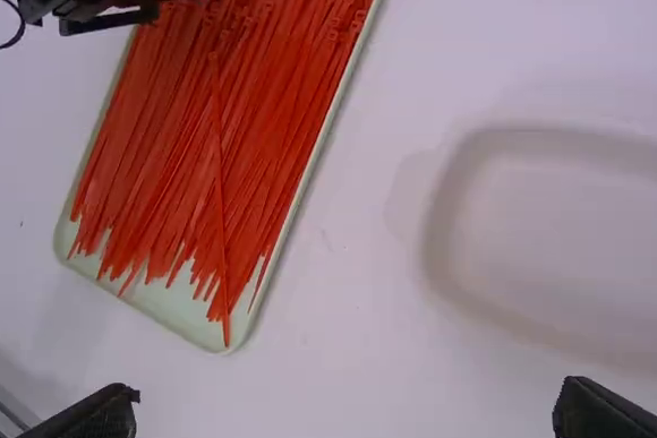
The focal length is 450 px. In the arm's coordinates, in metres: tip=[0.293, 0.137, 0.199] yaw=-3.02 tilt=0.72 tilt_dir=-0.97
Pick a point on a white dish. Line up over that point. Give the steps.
White dish: pixel (570, 249)
Going straight down, the gripper lands at: (473, 345)
Error right in the picture: about 0.066 m
Error up in the picture: about 0.062 m
Picture right, in the arm's axes = (cos(yaw), sin(yaw)) = (cos(-3.02), sin(-3.02)) = (-0.993, -0.121)
Picture up, in the arm's axes = (-sin(yaw), cos(yaw)) = (0.121, -0.993)
Move = error right * picture right + error up * picture up = 0.066 * (-0.993, -0.121) + 0.062 * (0.121, -0.993) = (-0.058, -0.070) m
New position = tip + move = (0.293, 0.137) + (-0.058, -0.070) = (0.235, 0.067) m
Distance to move = sqrt((-0.058)^2 + (-0.070)^2) = 0.091 m
Lined up already (within 0.02 m)? 0.091 >= 0.02, so no
